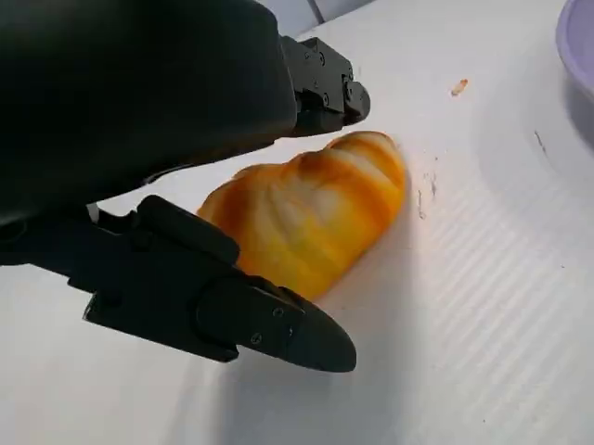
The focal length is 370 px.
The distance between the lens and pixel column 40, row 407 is 22.4 centimetres.
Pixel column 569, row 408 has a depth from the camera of 9.6 centimetres.
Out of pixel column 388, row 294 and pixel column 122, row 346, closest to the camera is pixel column 388, row 294.
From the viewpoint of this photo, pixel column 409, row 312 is 13.9 centimetres away.
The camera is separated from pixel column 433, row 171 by 18.1 centimetres.
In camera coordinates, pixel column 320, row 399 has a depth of 13.4 centimetres.
